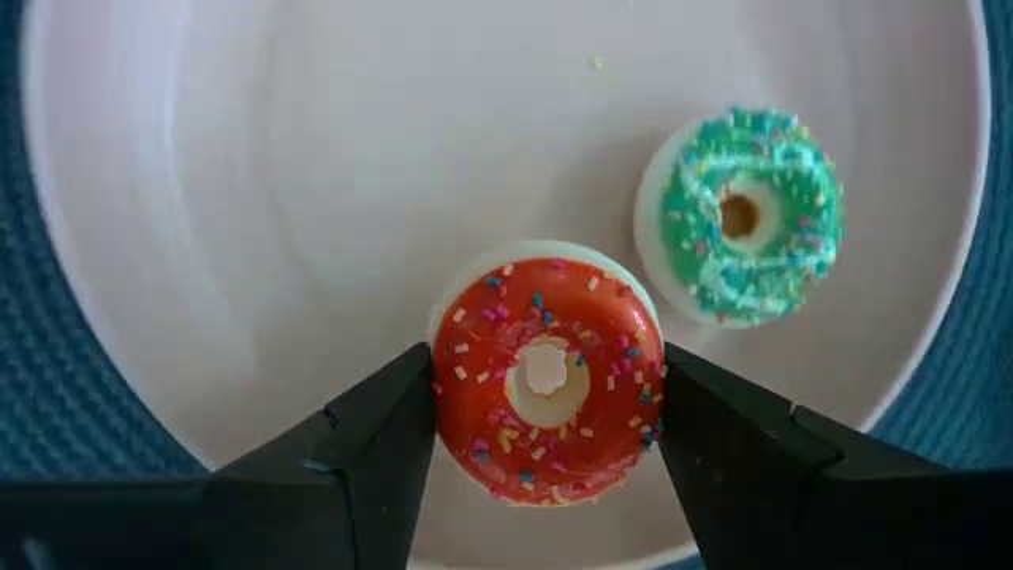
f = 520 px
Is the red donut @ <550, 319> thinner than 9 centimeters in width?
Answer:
Yes
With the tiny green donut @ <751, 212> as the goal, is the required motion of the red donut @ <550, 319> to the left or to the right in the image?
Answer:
Right
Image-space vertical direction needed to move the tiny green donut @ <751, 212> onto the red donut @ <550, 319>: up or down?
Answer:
Down
